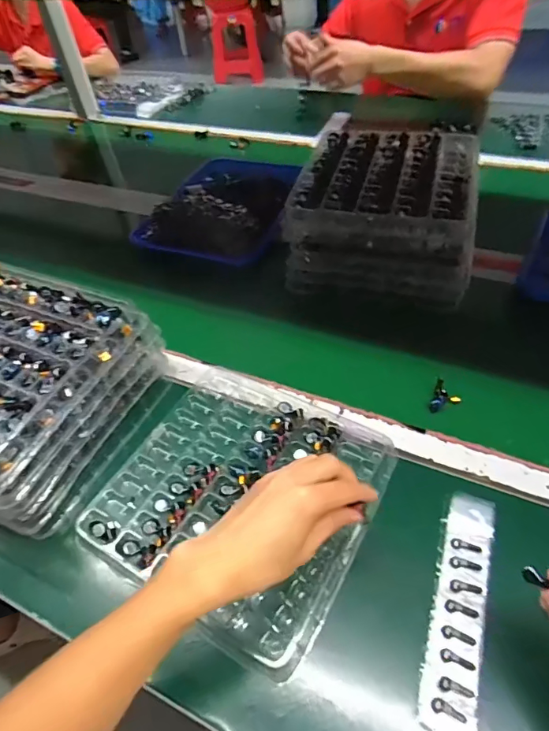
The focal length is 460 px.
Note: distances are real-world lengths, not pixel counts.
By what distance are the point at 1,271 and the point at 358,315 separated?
498mm

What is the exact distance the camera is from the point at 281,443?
1.678 feet

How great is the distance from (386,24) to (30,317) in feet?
3.97

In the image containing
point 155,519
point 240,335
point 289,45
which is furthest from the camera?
point 289,45

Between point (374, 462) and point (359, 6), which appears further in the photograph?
point (359, 6)

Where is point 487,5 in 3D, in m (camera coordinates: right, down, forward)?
(0.460, -0.779, 0.991)

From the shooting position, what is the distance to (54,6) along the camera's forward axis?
112.0cm

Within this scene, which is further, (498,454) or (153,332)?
(153,332)

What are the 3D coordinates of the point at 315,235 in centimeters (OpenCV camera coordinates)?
(6.0, -19.3, 67.8)

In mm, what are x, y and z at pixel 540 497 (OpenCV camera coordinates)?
(274, 136, 472)

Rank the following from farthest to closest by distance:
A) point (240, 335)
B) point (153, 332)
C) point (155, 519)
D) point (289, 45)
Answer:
point (289, 45), point (240, 335), point (153, 332), point (155, 519)

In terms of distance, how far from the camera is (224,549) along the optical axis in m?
0.33

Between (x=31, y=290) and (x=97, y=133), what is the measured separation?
1.00m

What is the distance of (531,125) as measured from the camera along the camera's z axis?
3.400 ft

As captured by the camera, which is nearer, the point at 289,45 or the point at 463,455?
the point at 463,455

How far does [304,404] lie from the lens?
0.55 m

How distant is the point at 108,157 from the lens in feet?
4.67

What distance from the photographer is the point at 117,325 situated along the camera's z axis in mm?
522

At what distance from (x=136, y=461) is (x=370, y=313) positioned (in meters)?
0.40

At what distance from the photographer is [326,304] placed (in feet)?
2.31

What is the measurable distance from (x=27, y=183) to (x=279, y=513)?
107.1 centimetres

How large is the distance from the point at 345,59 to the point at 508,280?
2.233 feet

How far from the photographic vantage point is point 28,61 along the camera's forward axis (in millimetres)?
1542
